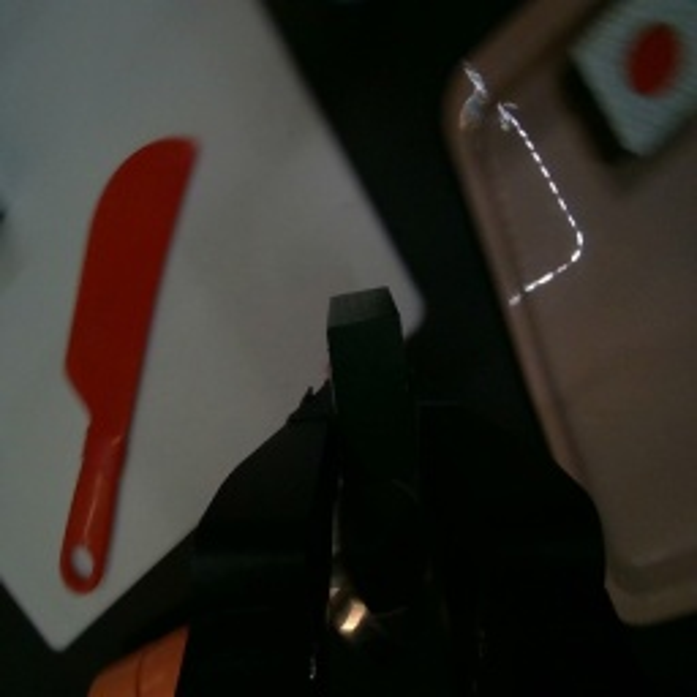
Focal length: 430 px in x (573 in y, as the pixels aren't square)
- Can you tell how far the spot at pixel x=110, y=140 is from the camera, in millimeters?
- Around 211 millimeters
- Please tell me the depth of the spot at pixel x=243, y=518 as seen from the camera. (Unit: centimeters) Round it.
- Around 7 centimeters
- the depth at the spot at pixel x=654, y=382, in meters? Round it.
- Around 0.20 meters
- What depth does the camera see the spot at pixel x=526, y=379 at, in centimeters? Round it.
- Around 21 centimeters
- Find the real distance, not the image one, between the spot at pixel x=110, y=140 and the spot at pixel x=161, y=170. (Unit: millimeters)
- Around 29 millimeters
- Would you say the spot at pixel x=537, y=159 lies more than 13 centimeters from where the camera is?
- Yes
